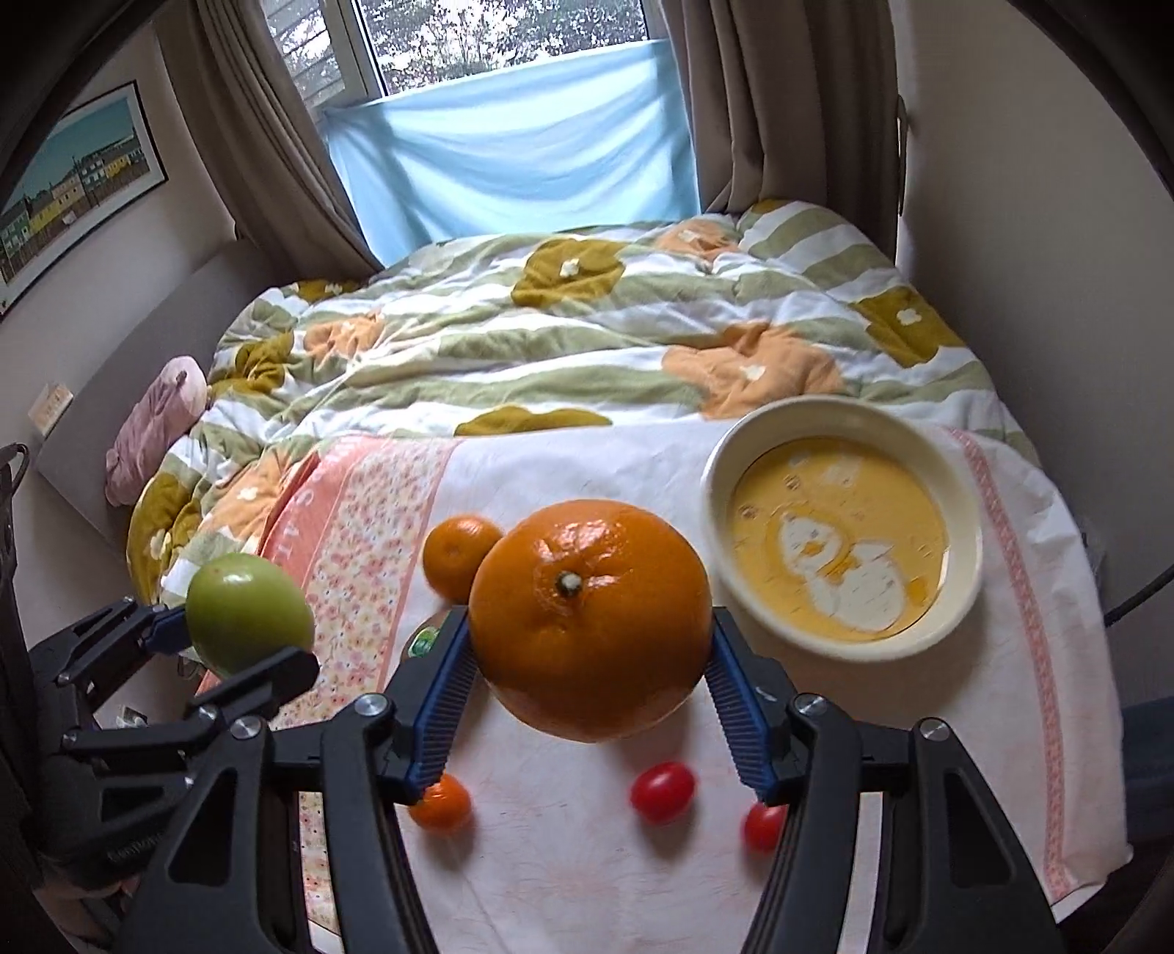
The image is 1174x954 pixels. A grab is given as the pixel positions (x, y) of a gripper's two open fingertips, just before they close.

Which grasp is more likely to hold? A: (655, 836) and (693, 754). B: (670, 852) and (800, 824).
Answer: A

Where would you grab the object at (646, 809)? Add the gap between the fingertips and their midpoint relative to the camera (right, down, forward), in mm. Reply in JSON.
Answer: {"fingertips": [[643, 751], [687, 834]], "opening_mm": 53, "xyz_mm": [39, 147, 192]}

